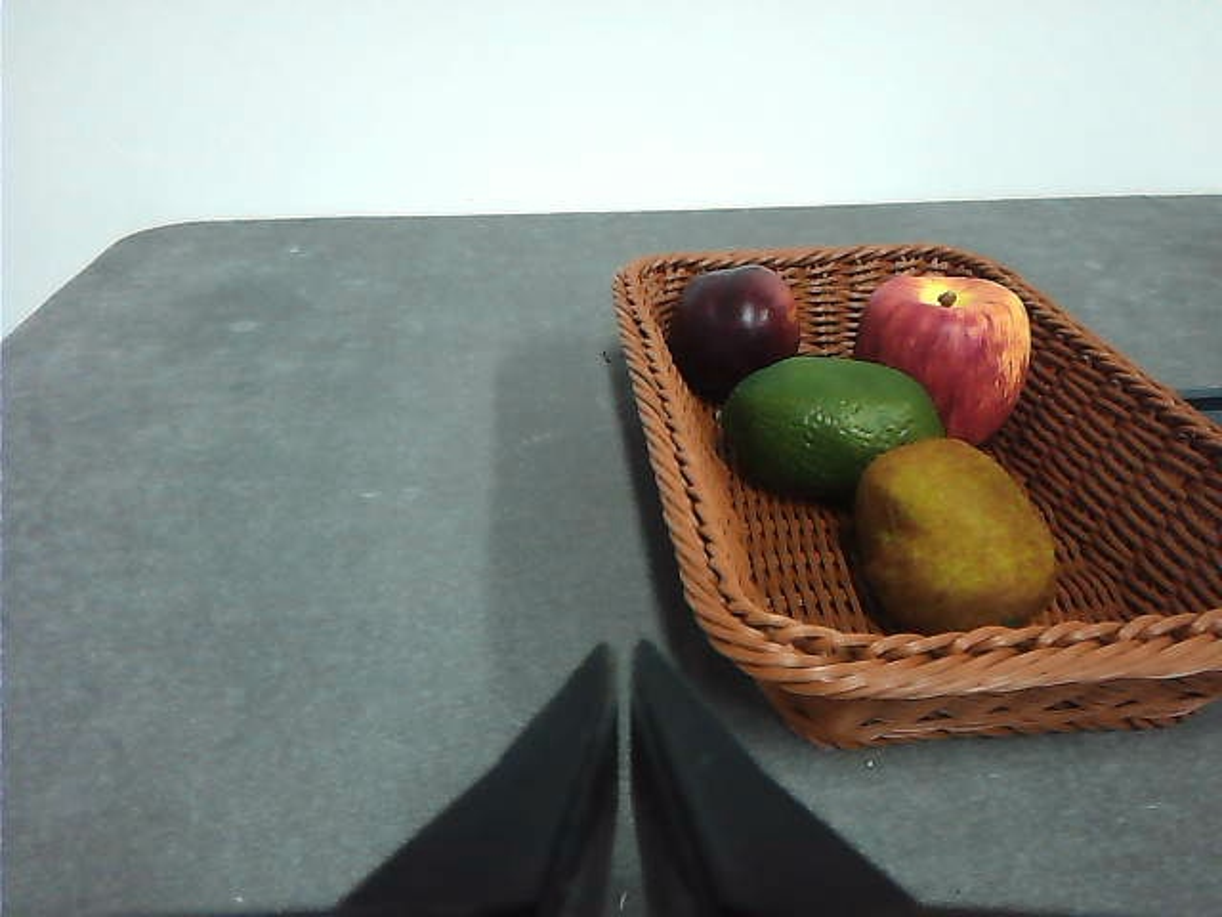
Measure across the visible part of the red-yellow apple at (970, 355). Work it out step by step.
Physical size ~ 7.0 cm
Edges: (886, 283), (1018, 396)
Size in the image = sqrt((1018 - 886)**2 + (396 - 283)**2) = 174 px
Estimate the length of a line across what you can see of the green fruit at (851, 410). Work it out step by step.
Physical size ~ 7.5 cm
Edges: (734, 461), (916, 383)
Size in the image = sqrt((916 - 734)**2 + (461 - 383)**2) = 198 px
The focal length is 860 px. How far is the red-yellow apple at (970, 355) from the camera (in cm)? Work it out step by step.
Depth = focal length * physical size / size in the image = 860 * 7.0 / 174 = 34.6 cm
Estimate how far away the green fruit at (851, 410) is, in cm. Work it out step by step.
Depth = focal length * physical size / size in the image = 860 * 7.5 / 198 = 32.6 cm
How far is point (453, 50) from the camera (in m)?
0.633
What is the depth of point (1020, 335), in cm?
34.7
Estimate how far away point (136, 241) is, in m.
0.634
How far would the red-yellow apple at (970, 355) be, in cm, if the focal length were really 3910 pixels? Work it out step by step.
Depth = focal length * physical size / size in the image = 3910 * 7.0 / 174 = 157.3 cm
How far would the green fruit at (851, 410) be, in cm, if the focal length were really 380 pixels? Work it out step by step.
Depth = focal length * physical size / size in the image = 380 * 7.5 / 198 = 14.4 cm
